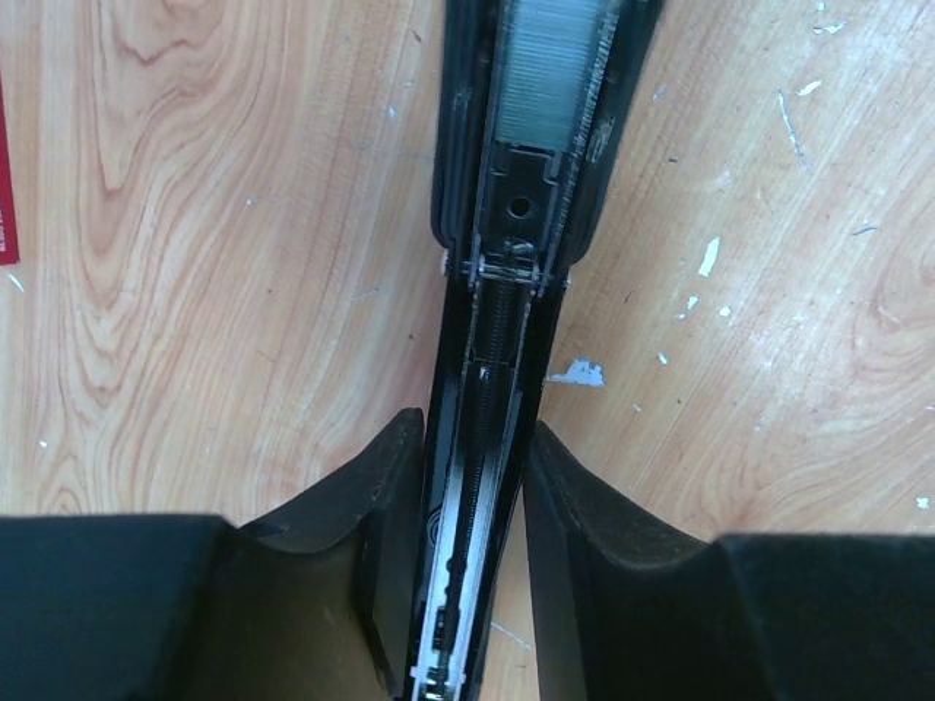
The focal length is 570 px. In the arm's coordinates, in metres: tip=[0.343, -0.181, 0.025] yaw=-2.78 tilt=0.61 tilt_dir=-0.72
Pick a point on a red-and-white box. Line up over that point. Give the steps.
Red-and-white box: pixel (8, 218)
Where the gripper would land: (473, 426)
Gap right in the image ≈ -0.159 m
Gap up in the image ≈ 0.046 m
Image right, in the arm's axes = (cos(yaw), sin(yaw)) = (cos(-2.78), sin(-2.78)) = (-0.935, -0.354)
Image up, in the arm's axes = (-sin(yaw), cos(yaw)) = (0.354, -0.935)
Move = gap right × image right + gap up × image up = -0.159 × (-0.935, -0.354) + 0.046 × (0.354, -0.935) = (0.165, 0.013) m
Target = tip + move = (0.343, -0.181) + (0.165, 0.013) = (0.508, -0.168) m
Distance to move = √(0.165² + 0.013²) = 0.166 m
Lined up to begin with (within 0.02 m)? 0.166 ≥ 0.02, so no
